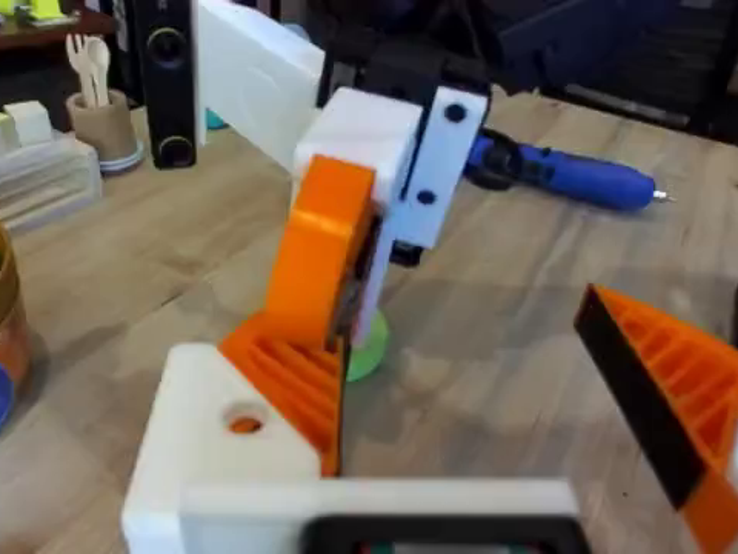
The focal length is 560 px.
Of the holder at (105, 130) and the spot at pixel (674, 225), the lower depth value goes to the holder at (105, 130).
Measured from the camera, the closer of the spot at pixel (491, 125) and the spot at pixel (37, 94) is the spot at pixel (491, 125).
The photo places the spot at pixel (651, 380) at a depth of 130 mm.
Checking the spot at pixel (132, 196) against the spot at pixel (532, 103), the one with less depth is the spot at pixel (132, 196).
Measured in 3D, the distance from the holder at (105, 130) to the spot at pixel (651, 380) is 555 mm.
In the real scene, the spot at pixel (37, 94) and the spot at pixel (491, 125) are separated by 2832 mm, point to point.
